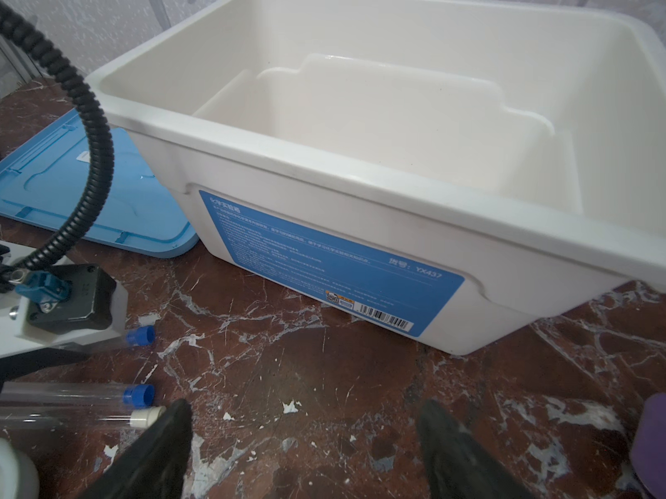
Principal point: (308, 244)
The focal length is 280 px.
Query: From the gripper's fingertips, what is the position of the blue lid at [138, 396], in centimetres? Axes: x forward, y left, z up.
Result: (12.9, 12.8, -5.7)
